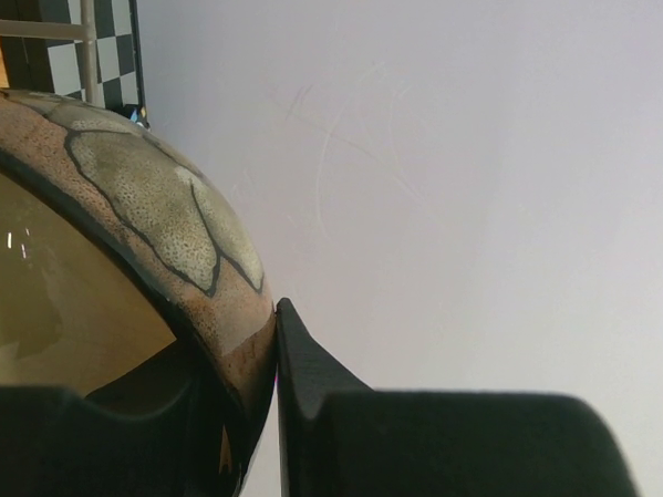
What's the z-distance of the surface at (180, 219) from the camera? approximately 9.9 centimetres
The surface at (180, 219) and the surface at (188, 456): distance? approximately 4.9 centimetres
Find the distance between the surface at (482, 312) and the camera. approximately 55.7 centimetres
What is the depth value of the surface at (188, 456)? approximately 7.1 centimetres
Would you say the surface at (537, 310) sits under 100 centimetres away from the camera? yes
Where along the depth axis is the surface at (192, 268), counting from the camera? approximately 9.6 centimetres
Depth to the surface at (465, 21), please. approximately 49.7 centimetres
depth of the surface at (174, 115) approximately 52.6 centimetres
